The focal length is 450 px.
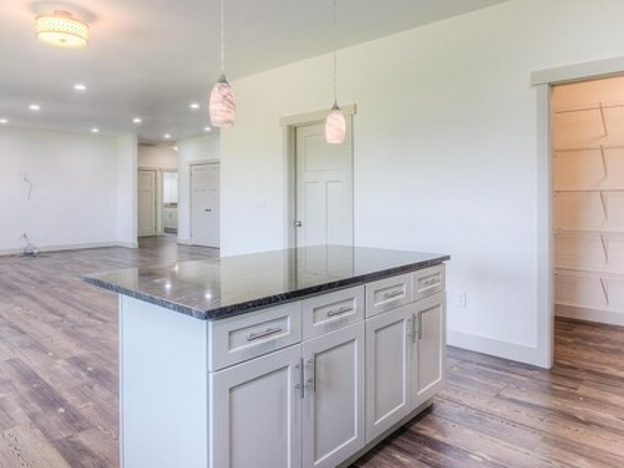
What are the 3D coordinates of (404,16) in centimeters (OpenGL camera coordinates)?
(76, 179, -362)

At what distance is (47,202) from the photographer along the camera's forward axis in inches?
373

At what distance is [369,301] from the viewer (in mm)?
2120

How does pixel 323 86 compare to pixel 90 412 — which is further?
pixel 323 86

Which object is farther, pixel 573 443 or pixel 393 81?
pixel 393 81

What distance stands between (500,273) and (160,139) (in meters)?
9.45

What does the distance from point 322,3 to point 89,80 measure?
3.61 meters

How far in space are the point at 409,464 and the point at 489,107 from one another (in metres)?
2.63

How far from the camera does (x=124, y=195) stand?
34.1 feet

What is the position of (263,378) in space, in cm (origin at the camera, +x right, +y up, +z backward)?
(-18, -51, -161)

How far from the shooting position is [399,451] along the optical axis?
2.32m

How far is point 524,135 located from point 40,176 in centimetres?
953

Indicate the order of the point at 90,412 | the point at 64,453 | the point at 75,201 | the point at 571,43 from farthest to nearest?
the point at 75,201, the point at 571,43, the point at 90,412, the point at 64,453

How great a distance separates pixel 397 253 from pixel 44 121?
8.31 metres

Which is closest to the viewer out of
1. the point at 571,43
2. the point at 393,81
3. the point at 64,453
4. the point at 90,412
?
the point at 64,453

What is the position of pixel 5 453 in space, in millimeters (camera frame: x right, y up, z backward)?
(-1508, -1073, -2194)

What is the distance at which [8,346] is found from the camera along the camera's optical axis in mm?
3681

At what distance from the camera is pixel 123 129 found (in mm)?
9332

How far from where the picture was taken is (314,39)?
411cm

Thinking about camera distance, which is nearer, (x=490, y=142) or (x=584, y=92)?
(x=490, y=142)

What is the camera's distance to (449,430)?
2.52 m

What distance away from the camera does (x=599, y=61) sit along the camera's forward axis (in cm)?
304

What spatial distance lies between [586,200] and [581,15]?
208 cm
